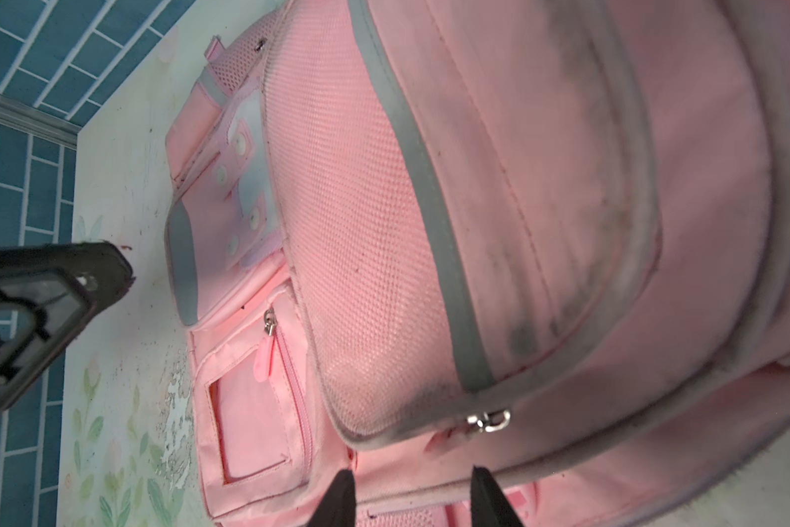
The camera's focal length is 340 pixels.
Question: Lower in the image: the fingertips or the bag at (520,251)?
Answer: the fingertips

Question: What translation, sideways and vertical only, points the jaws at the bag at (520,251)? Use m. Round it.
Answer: right by 0.03 m, up by 0.05 m

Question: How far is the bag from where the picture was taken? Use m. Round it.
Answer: 0.09 m

